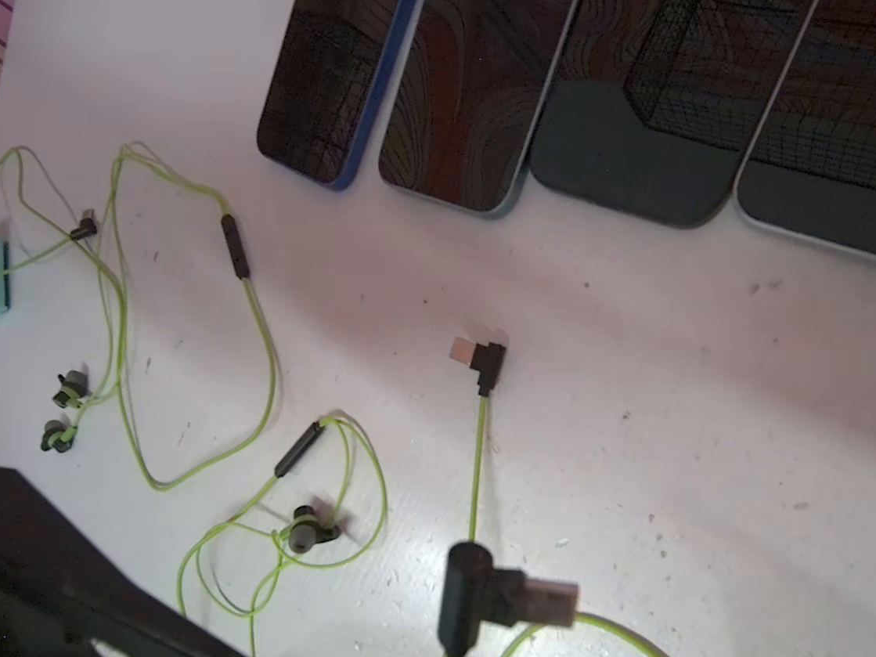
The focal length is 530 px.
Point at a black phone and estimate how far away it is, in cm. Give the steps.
Position in the image: (697, 0)
Endpoints: (576, 15), (775, 84)
Apparent size = √((775 − 576)² + (84 − 15)²) = 211 px
Actual size ≈ 7.4 cm
Depth = focal length × actual size ÷ apparent size = 530 × 7.4 ÷ 211 = 18.6 cm
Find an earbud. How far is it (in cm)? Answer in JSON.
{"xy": [305, 536], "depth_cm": 24.6}
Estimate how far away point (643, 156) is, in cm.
18.1
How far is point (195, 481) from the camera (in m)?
0.313
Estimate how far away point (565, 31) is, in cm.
19.6
